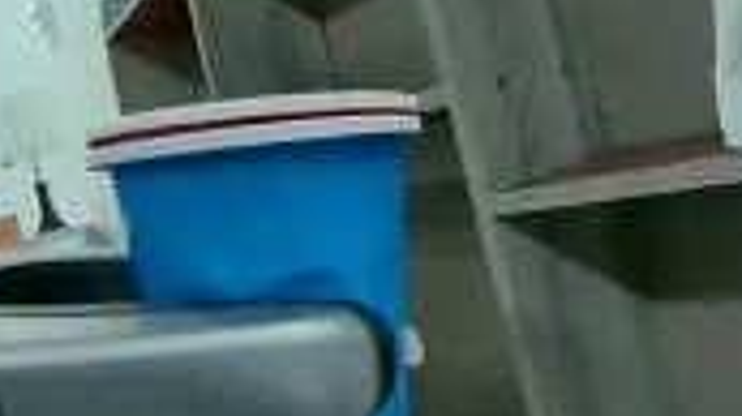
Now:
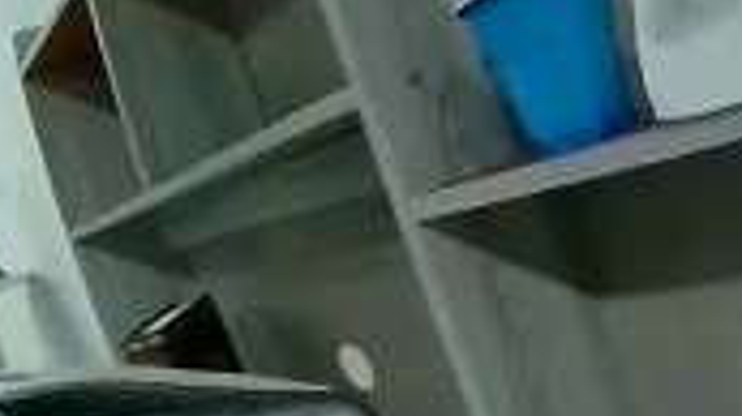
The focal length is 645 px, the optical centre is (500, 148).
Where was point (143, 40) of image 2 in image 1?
[232, 17]
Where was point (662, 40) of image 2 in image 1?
[736, 76]
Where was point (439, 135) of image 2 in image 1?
[519, 137]
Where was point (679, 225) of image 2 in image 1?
[732, 241]
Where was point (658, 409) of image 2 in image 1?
[694, 412]
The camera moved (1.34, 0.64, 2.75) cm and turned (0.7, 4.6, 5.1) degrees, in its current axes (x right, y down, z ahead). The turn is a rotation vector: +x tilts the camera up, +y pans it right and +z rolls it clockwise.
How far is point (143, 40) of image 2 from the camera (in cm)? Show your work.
In image 1: (232, 17)
Lens distortion: too large to triangulate
Depth by eye ≈ 54.2 cm
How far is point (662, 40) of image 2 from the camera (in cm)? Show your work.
In image 1: (736, 76)
Lens distortion: small
Without the rotation = (736, 76) rotated by (-0.7, -4.6, -5.1) degrees = (672, 68)
Disparity in y = 68 - 40 = 28 px
Pixels from centre = 68 - 148 = -80 px
Depth = (focal length × move down - pixels from centre × move ahead) / disparity = (645 × 0.64 - (-80) × 2.75) / 28 = (412.8 - (-220)) / 28 = 632.8 / 28 = 22.6 cm
